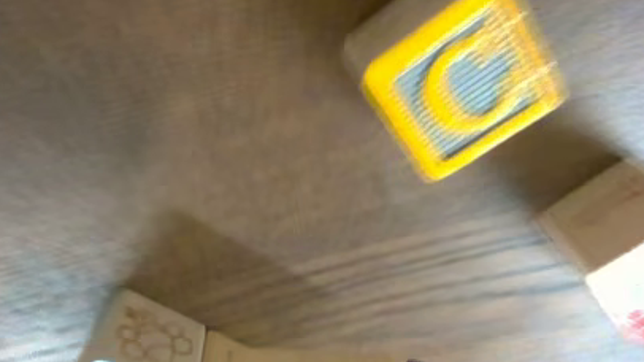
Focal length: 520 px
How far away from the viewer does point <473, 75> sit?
Maybe 0.099 m.
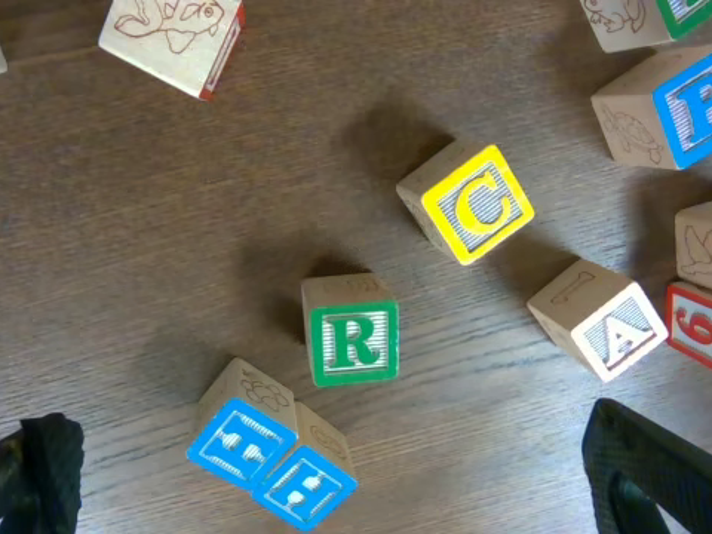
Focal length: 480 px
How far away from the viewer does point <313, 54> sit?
Maybe 0.168 m.
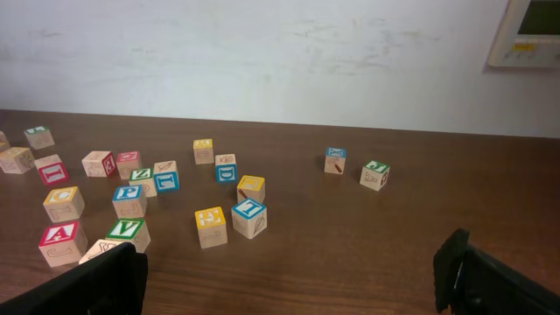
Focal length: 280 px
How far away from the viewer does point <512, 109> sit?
Maybe 0.572 m.
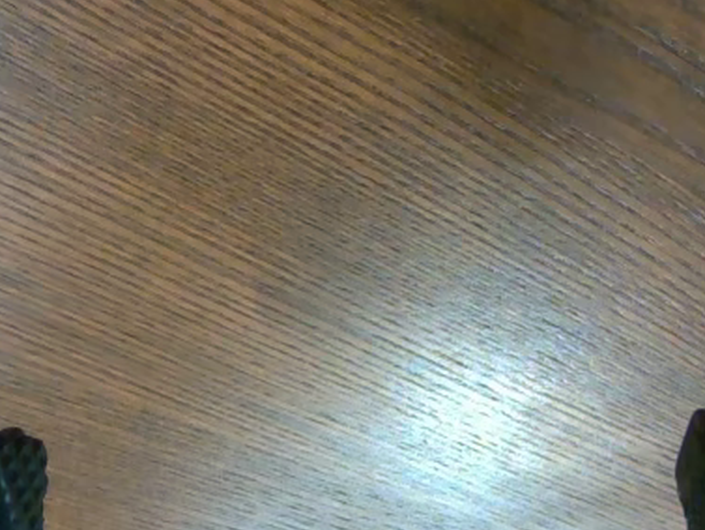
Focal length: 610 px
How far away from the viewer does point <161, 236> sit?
Maybe 0.121 m.
